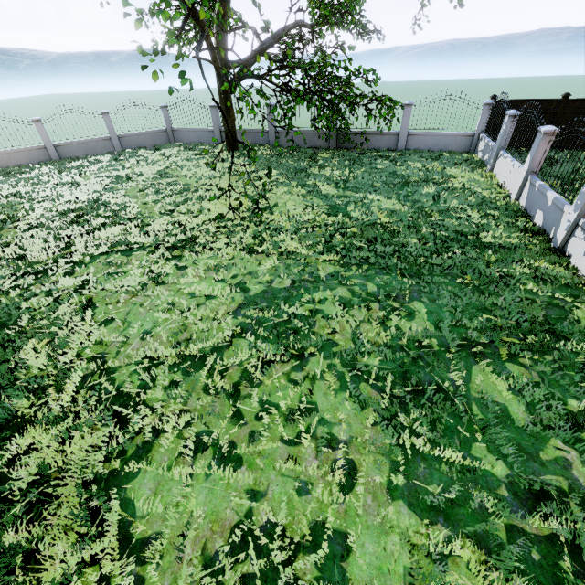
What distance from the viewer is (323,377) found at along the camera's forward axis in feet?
16.7

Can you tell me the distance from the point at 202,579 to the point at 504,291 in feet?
24.4

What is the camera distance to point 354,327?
5.92 metres

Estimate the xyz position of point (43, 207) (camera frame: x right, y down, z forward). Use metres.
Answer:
(-9.87, -3.35, 11.59)

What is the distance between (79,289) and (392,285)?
7761 mm

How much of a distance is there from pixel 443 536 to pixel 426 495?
397mm

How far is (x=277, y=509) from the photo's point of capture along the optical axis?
3.69 meters

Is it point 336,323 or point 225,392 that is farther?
point 336,323

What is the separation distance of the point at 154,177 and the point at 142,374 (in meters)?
12.1

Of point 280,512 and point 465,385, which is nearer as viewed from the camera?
point 280,512

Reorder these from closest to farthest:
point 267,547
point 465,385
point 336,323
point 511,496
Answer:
point 267,547 → point 511,496 → point 465,385 → point 336,323

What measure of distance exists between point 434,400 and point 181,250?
24.2 ft

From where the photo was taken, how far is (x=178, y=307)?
669cm

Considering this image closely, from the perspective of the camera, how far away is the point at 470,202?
10.3 meters

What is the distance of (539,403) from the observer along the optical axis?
447 cm

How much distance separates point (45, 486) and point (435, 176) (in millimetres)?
14726

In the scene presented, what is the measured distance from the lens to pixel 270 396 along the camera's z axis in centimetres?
484

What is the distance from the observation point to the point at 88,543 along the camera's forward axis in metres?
3.36

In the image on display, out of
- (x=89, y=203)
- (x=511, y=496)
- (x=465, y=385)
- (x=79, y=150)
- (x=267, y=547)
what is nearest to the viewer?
(x=267, y=547)

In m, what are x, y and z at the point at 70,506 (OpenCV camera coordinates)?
(-2.90, 2.80, 3.82)

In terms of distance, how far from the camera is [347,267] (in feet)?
24.9

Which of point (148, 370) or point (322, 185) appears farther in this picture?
point (322, 185)

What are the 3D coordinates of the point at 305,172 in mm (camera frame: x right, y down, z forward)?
(627, -5682, 13828)
